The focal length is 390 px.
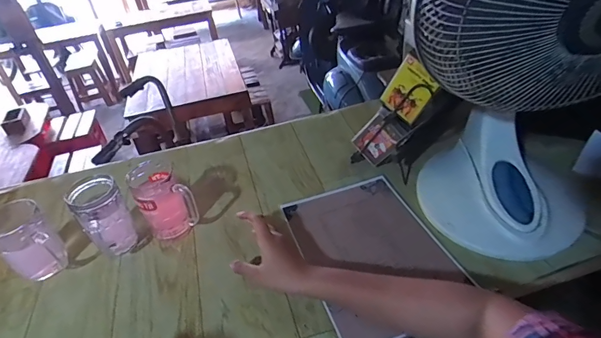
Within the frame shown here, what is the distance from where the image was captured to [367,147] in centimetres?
75.7

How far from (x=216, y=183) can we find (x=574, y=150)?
736mm

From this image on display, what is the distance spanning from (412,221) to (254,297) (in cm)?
29.3

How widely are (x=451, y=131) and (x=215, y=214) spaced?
0.519m

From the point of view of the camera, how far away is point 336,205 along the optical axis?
0.692 m

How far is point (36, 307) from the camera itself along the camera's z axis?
1.958 ft

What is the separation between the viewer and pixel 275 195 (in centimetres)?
74.9

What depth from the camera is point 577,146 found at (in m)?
0.805

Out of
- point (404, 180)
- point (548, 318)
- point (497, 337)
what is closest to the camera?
point (548, 318)

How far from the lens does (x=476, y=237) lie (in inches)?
23.58

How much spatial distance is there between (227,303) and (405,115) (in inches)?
16.25

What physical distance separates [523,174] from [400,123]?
8.37 inches

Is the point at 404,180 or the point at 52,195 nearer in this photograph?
the point at 404,180

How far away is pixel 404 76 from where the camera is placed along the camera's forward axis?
605 millimetres

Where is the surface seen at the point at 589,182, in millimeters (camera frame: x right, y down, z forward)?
(525, 25, 704)

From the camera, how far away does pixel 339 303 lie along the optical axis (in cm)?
50.3

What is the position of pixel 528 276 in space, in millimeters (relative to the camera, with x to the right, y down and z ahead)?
(338, 159, 575)

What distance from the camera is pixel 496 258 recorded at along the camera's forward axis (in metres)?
0.585

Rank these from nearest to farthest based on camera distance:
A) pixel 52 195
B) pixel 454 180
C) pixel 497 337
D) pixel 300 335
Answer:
pixel 497 337, pixel 300 335, pixel 454 180, pixel 52 195

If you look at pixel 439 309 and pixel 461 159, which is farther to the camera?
pixel 461 159

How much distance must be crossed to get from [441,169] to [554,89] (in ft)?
0.869

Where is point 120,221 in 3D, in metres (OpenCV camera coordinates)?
(-0.293, 0.086, 0.633)

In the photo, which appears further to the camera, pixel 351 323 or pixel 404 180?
pixel 404 180
